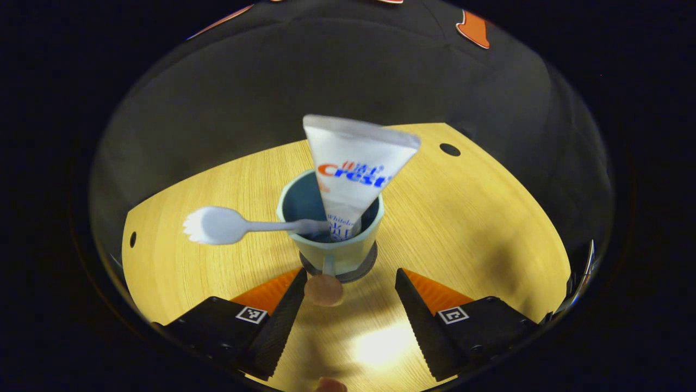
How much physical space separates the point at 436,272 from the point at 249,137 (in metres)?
0.391

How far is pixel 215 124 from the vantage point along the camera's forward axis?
0.212 meters

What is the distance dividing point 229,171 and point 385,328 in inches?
15.24

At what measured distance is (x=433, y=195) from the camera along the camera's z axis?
0.251m

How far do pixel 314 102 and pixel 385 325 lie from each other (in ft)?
1.280

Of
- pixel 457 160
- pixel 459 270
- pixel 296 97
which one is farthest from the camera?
pixel 457 160

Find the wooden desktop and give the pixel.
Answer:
(478, 218)

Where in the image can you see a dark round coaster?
(367, 266)

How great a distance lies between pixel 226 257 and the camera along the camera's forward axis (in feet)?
0.608

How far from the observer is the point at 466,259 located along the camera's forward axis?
0.187 metres

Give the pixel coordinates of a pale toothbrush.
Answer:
(228,225)

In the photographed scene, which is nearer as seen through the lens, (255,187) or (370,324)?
(370,324)

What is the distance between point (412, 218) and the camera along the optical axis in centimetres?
22.7

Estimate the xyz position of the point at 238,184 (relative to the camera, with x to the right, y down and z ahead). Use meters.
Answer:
(-0.196, -0.032, 0.265)

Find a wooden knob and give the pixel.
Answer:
(324, 289)

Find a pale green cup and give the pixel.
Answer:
(340, 253)

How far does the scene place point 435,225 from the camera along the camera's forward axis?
221 mm

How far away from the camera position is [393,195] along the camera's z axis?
25.0 cm

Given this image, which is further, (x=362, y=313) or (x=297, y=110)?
(x=297, y=110)

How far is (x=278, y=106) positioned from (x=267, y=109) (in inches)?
0.76

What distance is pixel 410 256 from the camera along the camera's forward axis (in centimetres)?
19.5

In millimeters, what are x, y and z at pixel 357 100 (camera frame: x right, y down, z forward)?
(17, -218, 285)
